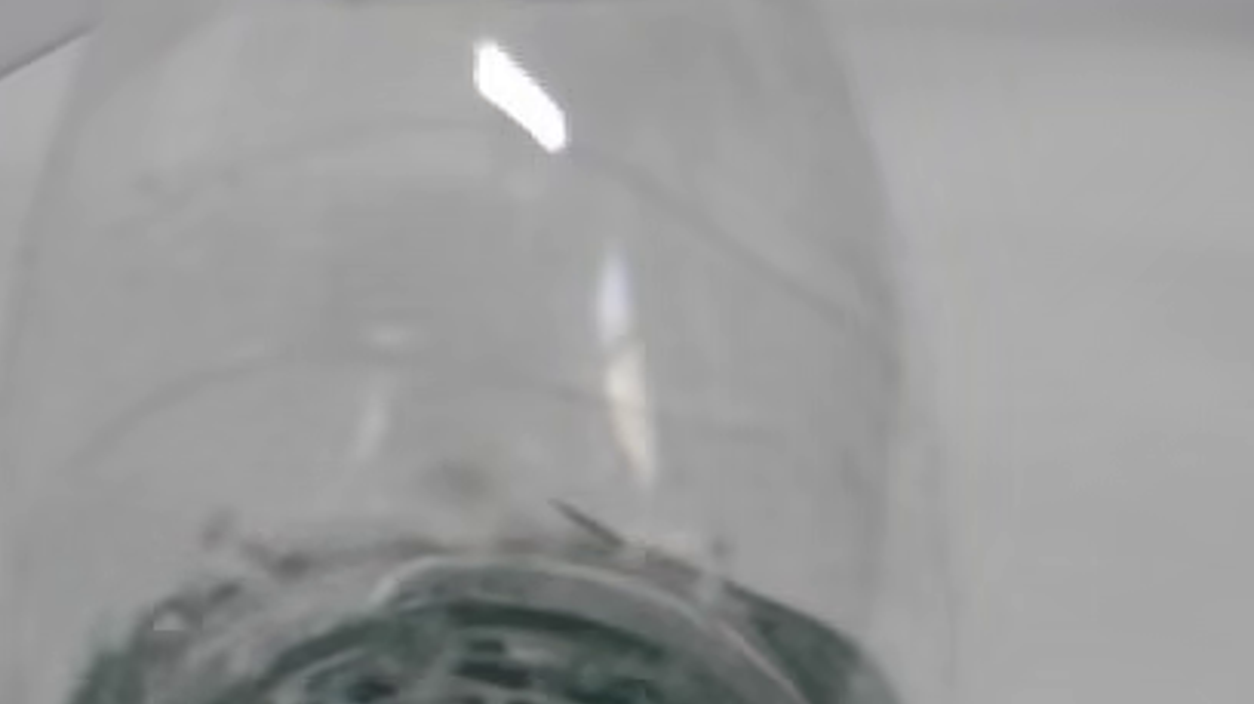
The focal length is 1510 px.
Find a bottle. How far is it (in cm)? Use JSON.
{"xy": [398, 321], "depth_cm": 33.6}
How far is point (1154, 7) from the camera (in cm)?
49.7
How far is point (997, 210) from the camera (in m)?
0.374
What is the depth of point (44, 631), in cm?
26.1
